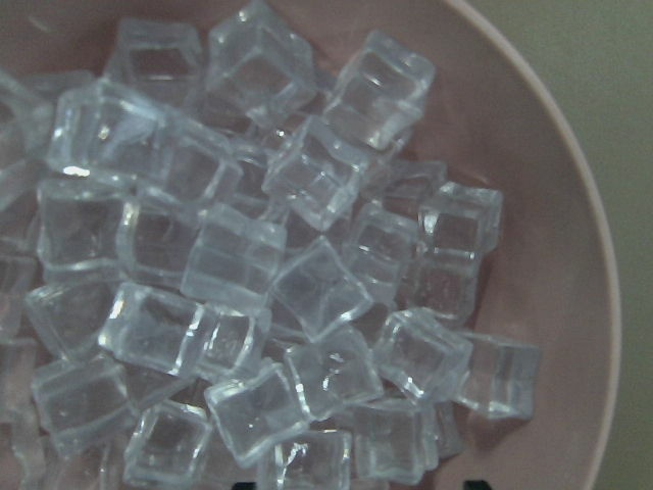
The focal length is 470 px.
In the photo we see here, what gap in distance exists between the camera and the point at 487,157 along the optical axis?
0.150 m

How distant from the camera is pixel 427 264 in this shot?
15.8 centimetres

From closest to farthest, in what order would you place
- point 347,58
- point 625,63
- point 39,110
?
point 39,110 < point 347,58 < point 625,63

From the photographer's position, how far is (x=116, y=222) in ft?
0.441

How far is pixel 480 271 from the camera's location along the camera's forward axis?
167 millimetres

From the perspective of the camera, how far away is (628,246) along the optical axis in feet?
0.819

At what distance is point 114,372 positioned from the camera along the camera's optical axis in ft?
0.456

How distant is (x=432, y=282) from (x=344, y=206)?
4.0cm

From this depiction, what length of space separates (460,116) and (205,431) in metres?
0.124

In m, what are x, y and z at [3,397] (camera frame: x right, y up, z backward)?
(-0.094, -0.043, -0.137)

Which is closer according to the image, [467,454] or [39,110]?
[39,110]

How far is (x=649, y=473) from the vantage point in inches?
9.87

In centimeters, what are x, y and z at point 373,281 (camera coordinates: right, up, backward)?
(1.5, -1.1, -15.5)

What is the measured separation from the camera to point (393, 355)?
5.93 inches

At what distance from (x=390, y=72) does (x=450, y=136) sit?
30 mm

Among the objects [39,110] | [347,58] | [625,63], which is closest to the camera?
[39,110]

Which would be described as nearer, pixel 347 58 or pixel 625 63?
pixel 347 58

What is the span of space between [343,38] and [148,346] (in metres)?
0.107

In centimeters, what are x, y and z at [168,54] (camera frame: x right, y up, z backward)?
(-4.5, 5.5, -13.4)

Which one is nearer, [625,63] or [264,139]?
[264,139]

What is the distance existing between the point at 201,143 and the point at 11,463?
110mm

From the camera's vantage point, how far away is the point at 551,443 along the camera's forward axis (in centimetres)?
13.8

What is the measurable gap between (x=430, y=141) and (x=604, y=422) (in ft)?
0.319
